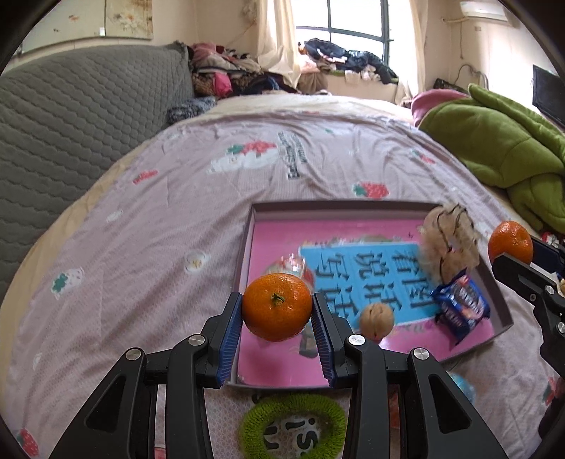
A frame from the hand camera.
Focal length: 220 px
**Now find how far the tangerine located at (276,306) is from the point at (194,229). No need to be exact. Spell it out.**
nine inches

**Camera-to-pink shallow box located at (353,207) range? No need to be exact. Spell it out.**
eleven inches

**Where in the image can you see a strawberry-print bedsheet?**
(159,230)

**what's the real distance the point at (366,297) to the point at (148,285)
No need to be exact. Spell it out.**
ten inches

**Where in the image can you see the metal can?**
not in view

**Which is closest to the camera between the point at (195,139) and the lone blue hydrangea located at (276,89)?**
no lone blue hydrangea visible

